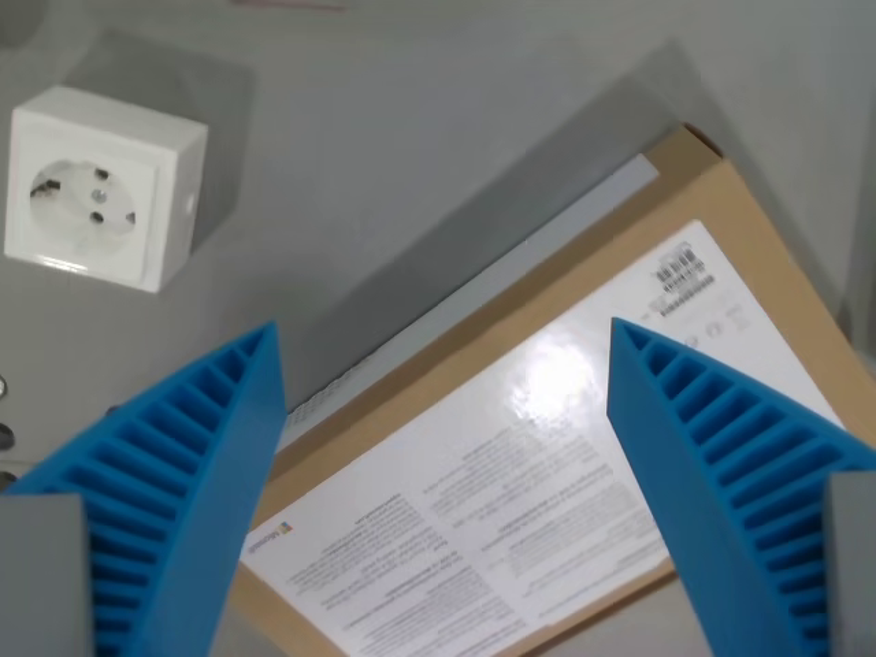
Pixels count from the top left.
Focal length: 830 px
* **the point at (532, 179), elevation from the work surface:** 0 mm
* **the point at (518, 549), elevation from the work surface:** 61 mm
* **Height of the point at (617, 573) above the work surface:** 61 mm
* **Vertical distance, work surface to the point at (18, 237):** 48 mm
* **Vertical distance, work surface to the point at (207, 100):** 0 mm
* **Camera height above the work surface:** 358 mm
